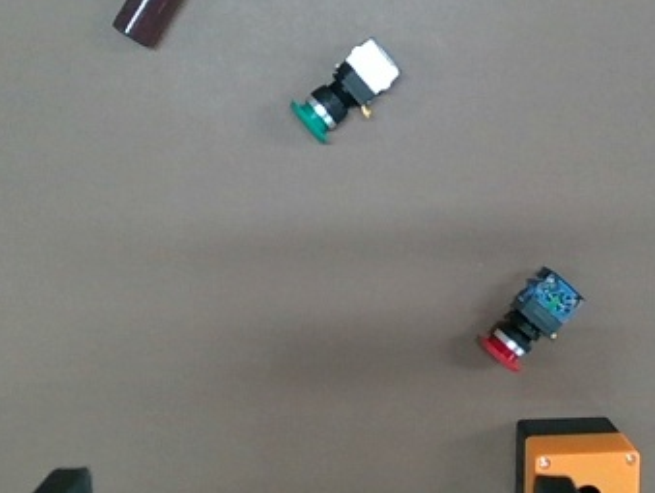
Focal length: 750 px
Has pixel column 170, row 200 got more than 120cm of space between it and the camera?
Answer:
No
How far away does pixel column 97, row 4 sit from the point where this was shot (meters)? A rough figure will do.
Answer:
Approximately 0.55m
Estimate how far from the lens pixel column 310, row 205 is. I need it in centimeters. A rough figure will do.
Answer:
Approximately 57cm
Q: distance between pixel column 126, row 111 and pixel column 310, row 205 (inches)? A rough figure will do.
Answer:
Approximately 6in
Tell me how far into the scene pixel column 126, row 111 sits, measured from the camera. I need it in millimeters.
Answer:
Approximately 560mm
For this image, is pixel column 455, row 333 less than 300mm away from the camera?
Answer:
No
